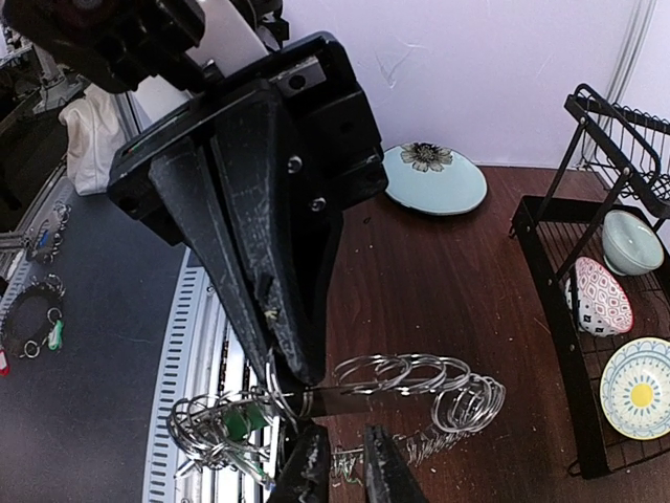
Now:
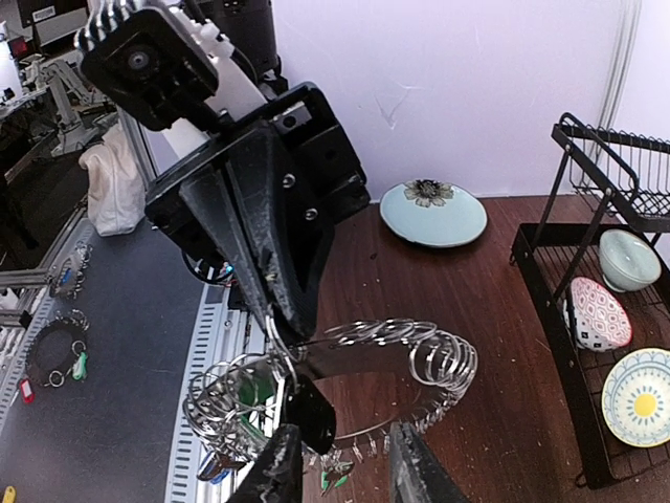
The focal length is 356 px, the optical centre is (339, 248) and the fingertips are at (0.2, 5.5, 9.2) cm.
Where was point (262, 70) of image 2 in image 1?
[262, 12]
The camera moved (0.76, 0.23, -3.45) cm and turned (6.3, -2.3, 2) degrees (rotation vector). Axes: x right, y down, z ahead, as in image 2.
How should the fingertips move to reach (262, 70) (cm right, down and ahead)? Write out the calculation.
Same point in image 1: (262, 12)
Lens distortion: too large to triangulate
Depth ≈ 19.3 cm
Right of the camera ≈ -4.7 cm
Down from the camera ≈ -10.7 cm
From the fingertips = (right, down, depth) - fingertips = (-4.7, -10.7, 19.3) - (0.2, 5.5, 9.2) = (-4.9, -16.2, 10.1) cm
Would the fingertips close on that exact spot? no
